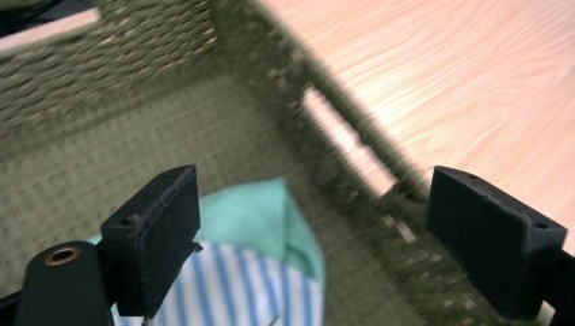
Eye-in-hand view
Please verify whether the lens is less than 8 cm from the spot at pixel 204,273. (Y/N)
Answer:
N
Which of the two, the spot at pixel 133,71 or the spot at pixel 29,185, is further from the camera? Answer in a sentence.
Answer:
The spot at pixel 133,71 is the farther one.
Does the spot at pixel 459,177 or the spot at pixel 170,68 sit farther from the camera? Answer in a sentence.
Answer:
The spot at pixel 170,68, it's more distant.
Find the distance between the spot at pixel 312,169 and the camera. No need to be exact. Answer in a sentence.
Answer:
Its depth is about 24 cm.
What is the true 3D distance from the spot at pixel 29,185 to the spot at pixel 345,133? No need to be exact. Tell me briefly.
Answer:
Close to 27 cm.
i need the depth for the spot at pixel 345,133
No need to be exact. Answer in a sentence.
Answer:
I'd say 28 cm.
